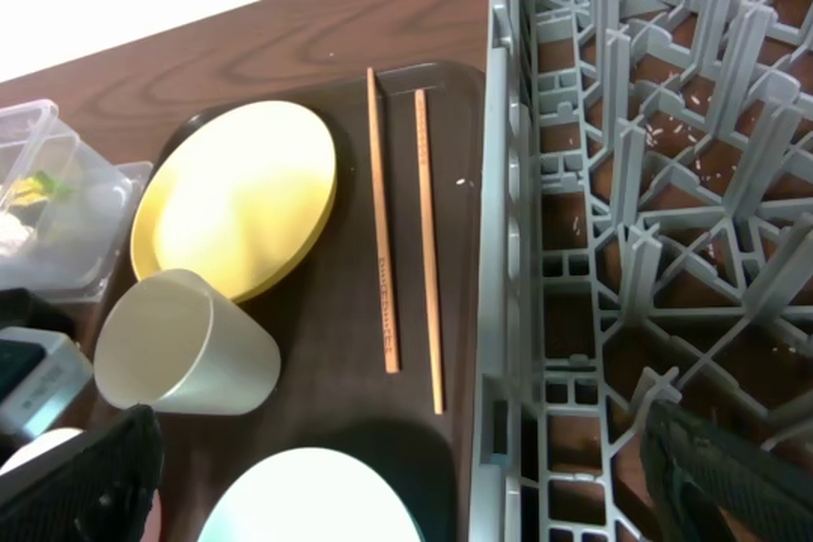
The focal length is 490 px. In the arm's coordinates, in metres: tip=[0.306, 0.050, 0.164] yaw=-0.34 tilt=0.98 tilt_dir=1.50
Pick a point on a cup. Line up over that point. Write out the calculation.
Cup: pixel (170, 368)
Spot straight below the gripper: (476, 481)
Error right in the picture ≈ -0.175 m
Error up in the picture ≈ 0.064 m
Picture right, in the arm's axes = (cos(yaw), sin(yaw)) = (cos(-0.34), sin(-0.34)) = (0.943, -0.333)
Picture up, in the arm's axes = (-sin(yaw), cos(yaw)) = (0.333, 0.943)
Move = error right × picture right + error up × picture up = -0.175 × (0.943, -0.333) + 0.064 × (0.333, 0.943) = (-0.144, 0.119) m
Target = tip + move = (0.306, 0.050) + (-0.144, 0.119) = (0.162, 0.169) m
Distance to move = √((-0.144)² + 0.119²) = 0.187 m
Lined up before the move (within 0.02 m)? 0.187 ≥ 0.02, so no
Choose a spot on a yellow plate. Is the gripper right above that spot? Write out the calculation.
Yellow plate: pixel (237, 202)
Spot straight below the gripper: (476, 481)
Error right in the picture ≈ -0.199 m
Error up in the picture ≈ 0.218 m
Picture right, in the arm's axes = (cos(yaw), sin(yaw)) = (cos(-0.34), sin(-0.34)) = (0.943, -0.333)
Picture up, in the arm's axes = (-sin(yaw), cos(yaw)) = (0.333, 0.943)
Move = error right × picture right + error up × picture up = -0.199 × (0.943, -0.333) + 0.218 × (0.333, 0.943) = (-0.115, 0.272) m
Target = tip + move = (0.306, 0.050) + (-0.115, 0.272) = (0.191, 0.322) m
Distance to move = √((-0.115)² + 0.272²) = 0.295 m
Lined up (within 0.02 m)? 0.295 ≥ 0.02, so no
